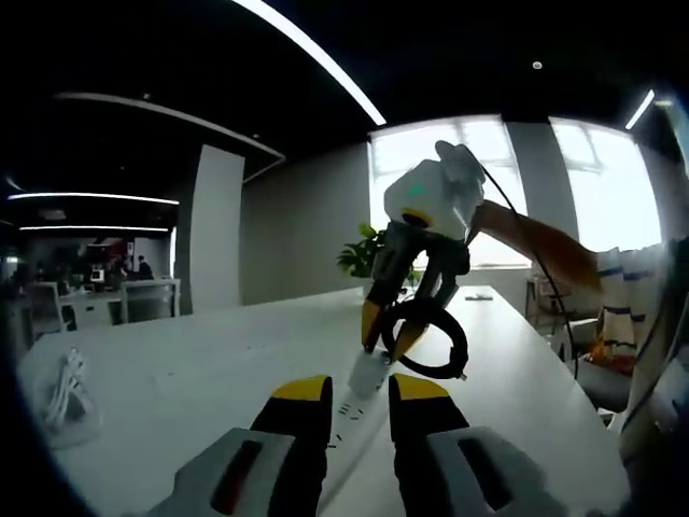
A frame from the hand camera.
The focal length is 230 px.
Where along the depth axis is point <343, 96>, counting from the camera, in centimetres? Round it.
Approx. 209 centimetres.
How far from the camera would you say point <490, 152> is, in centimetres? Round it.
Approx. 191 centimetres.
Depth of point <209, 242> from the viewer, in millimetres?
Approx. 2311 millimetres.
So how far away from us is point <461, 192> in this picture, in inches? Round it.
Approx. 6 inches.
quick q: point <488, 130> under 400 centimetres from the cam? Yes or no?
Yes.
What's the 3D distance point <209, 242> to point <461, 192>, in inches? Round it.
Approx. 112 inches.
